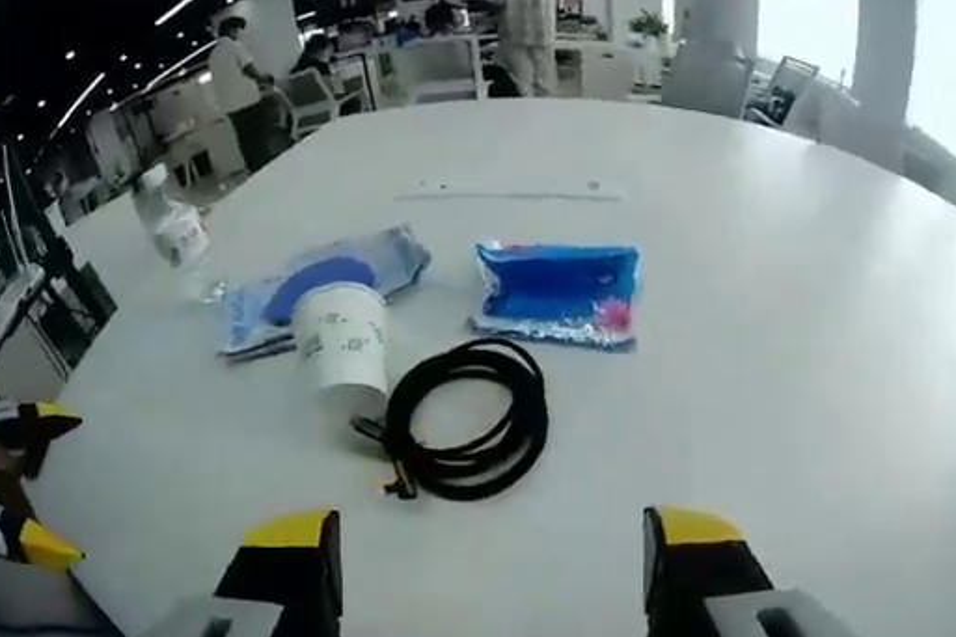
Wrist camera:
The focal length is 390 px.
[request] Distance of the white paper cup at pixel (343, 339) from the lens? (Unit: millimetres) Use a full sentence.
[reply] The white paper cup at pixel (343, 339) is at a depth of 231 mm.
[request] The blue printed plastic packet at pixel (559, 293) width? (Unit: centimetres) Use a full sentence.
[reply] For the blue printed plastic packet at pixel (559, 293), the width is 7.4 cm.
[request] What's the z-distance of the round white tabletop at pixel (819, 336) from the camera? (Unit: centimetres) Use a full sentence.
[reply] Relative to the camera, the round white tabletop at pixel (819, 336) sits at a depth of 25.9 cm.
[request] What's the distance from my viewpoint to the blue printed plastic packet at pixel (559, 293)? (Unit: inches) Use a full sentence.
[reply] The blue printed plastic packet at pixel (559, 293) appears at a camera distance of 11.7 in.
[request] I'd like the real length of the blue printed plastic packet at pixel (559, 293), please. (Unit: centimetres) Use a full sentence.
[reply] The span of the blue printed plastic packet at pixel (559, 293) along its longest direction is 11.5 cm.
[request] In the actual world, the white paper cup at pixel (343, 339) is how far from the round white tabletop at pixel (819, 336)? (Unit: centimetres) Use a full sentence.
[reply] The distance separating the white paper cup at pixel (343, 339) and the round white tabletop at pixel (819, 336) is roughly 38.4 cm.
